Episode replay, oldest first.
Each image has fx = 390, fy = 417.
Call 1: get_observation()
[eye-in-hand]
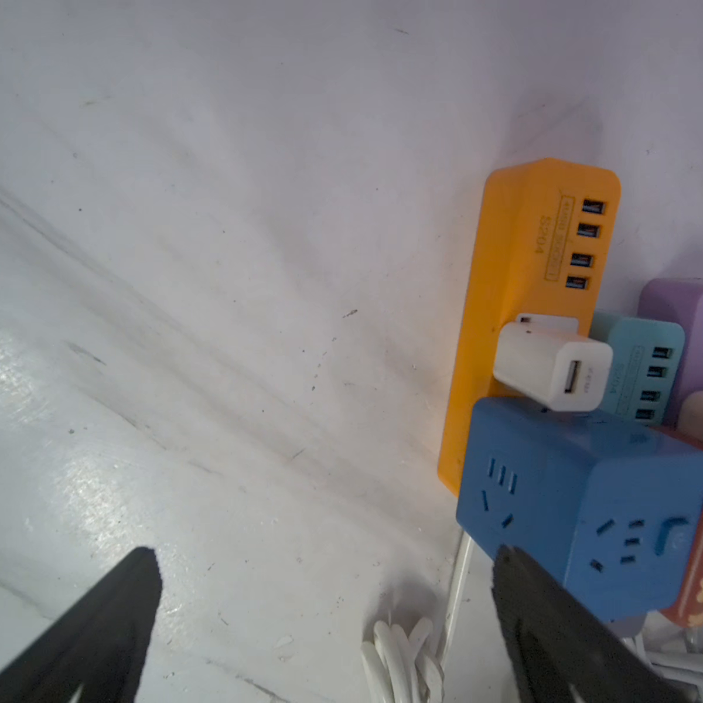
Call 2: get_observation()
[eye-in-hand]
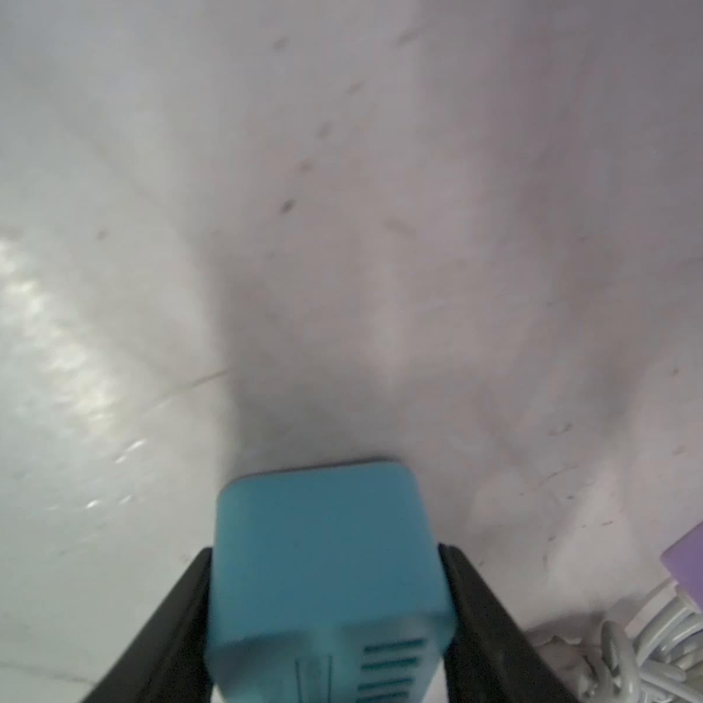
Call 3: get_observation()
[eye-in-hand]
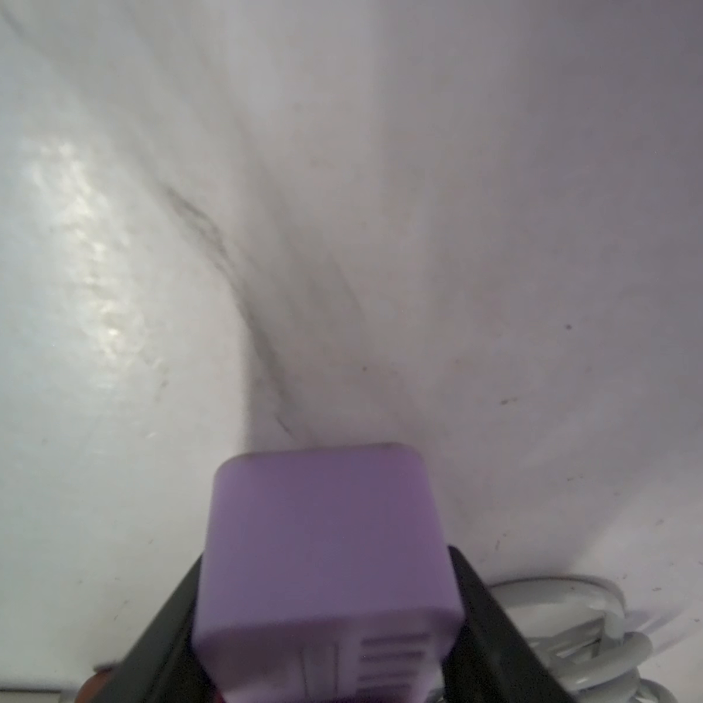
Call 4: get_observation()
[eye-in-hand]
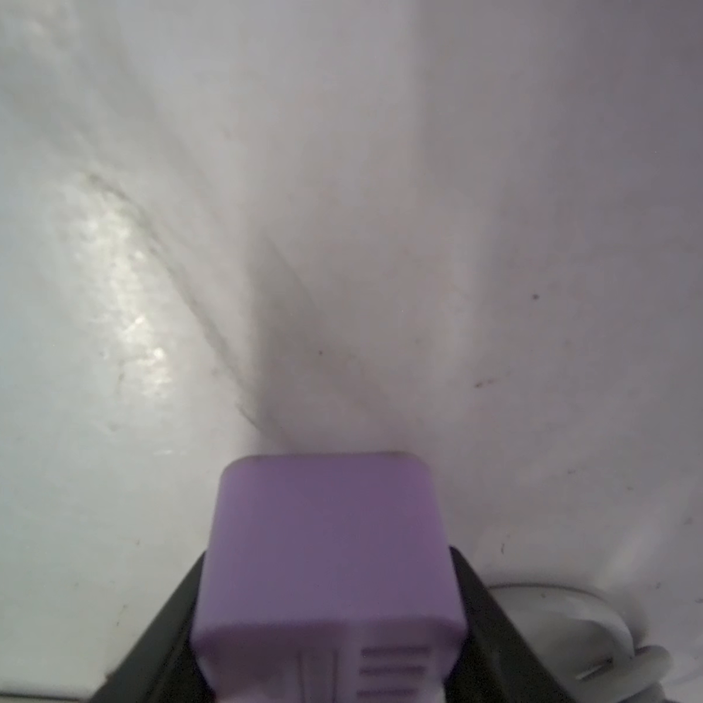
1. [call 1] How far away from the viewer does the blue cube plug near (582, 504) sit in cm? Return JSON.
{"result_cm": 12.4}
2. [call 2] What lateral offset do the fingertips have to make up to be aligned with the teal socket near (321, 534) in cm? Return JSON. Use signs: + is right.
{"right_cm": -0.3}
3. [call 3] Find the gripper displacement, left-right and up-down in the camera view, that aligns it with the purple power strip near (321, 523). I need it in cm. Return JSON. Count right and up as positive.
{"right_cm": -0.3, "up_cm": 2.7}
